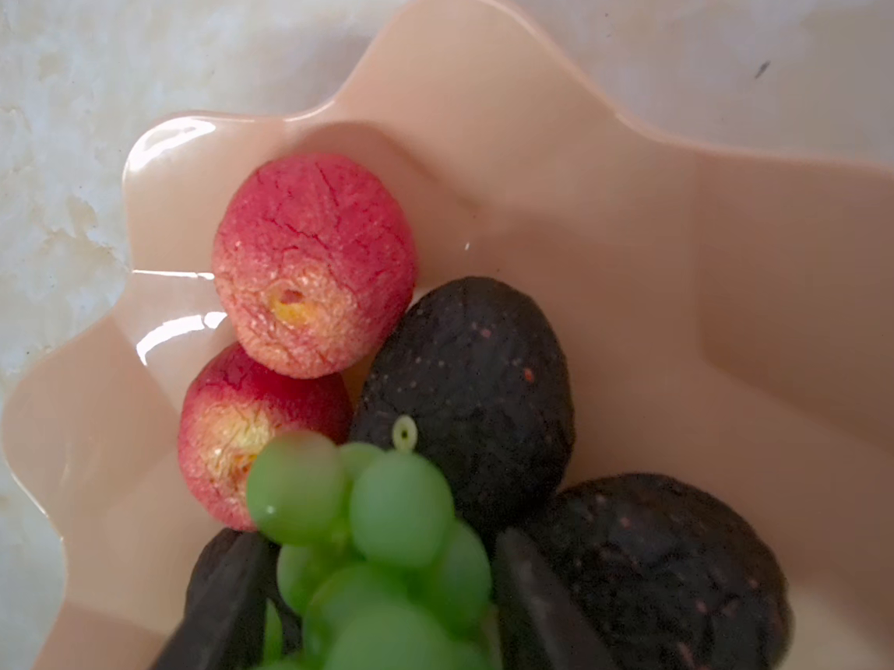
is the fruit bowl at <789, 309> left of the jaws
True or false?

false

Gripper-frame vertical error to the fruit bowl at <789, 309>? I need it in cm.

up 3.4

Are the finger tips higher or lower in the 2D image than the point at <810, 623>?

higher

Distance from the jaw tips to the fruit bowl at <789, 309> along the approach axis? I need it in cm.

2.4

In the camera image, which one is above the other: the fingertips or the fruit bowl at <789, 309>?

the fruit bowl at <789, 309>

